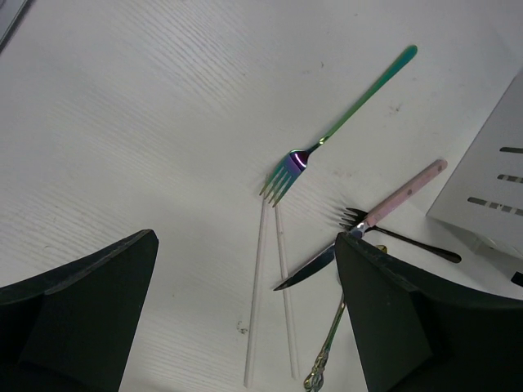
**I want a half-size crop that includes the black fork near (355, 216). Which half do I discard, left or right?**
left

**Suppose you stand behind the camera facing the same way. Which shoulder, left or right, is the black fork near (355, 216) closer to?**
right

